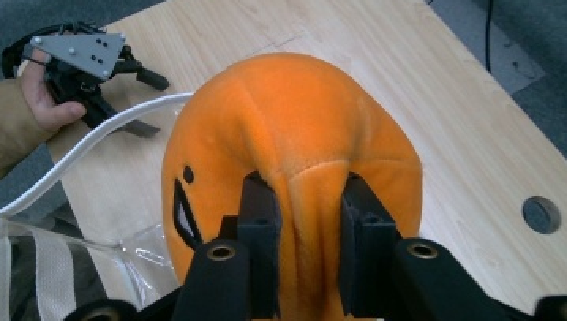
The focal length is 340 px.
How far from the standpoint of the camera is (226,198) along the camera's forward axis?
0.392 ft

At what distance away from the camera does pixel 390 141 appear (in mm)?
124

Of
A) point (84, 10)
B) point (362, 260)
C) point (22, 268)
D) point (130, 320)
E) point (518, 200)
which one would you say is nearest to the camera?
point (130, 320)

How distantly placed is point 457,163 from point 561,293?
19.3cm

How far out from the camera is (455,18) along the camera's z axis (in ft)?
4.536

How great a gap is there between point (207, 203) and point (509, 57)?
1539 millimetres

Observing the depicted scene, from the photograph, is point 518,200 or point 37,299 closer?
point 37,299

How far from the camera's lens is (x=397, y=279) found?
0.068 metres

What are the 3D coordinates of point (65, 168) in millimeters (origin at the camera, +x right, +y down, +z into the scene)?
(-148, 5, 227)

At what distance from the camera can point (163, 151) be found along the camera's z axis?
450 millimetres

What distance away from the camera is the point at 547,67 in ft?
4.321

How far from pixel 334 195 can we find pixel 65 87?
39.1 cm

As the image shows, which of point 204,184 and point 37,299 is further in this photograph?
point 37,299

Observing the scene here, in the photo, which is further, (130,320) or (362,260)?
(362,260)

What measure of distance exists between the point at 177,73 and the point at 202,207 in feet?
1.343

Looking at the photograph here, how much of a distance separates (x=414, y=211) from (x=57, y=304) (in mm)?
260

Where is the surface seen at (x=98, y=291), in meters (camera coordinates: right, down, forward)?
(-0.216, 0.153, 0.386)

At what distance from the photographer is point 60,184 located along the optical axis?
1.420 ft

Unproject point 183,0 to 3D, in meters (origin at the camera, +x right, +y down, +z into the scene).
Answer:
(-0.156, -0.249, 0.536)

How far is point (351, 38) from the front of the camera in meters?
0.527

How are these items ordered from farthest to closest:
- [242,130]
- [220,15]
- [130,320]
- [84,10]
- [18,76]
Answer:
1. [84,10]
2. [220,15]
3. [18,76]
4. [242,130]
5. [130,320]

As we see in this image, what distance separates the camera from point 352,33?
20.88 inches

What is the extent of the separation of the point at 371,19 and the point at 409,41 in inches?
2.65
